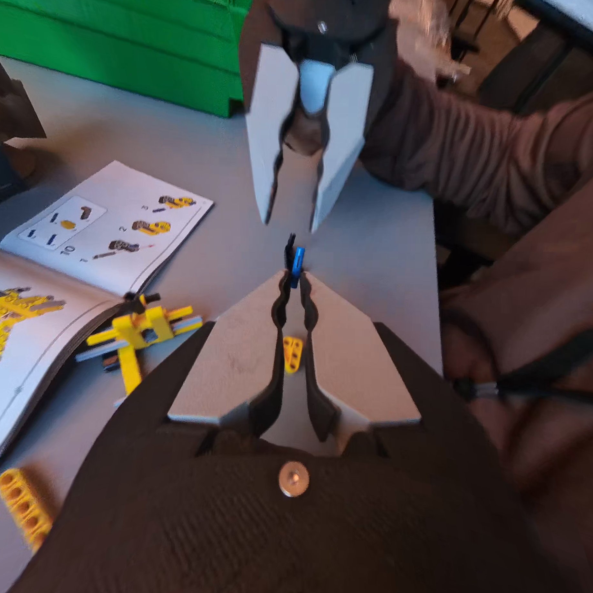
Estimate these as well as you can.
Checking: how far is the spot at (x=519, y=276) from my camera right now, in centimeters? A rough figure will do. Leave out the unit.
22
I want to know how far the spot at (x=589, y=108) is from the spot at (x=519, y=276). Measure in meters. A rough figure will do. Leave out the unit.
0.18
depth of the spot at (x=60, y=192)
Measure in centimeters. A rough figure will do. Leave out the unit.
22
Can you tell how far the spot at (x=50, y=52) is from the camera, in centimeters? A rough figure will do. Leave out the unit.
28
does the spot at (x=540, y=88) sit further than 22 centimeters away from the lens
yes
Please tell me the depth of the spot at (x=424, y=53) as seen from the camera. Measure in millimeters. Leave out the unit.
474
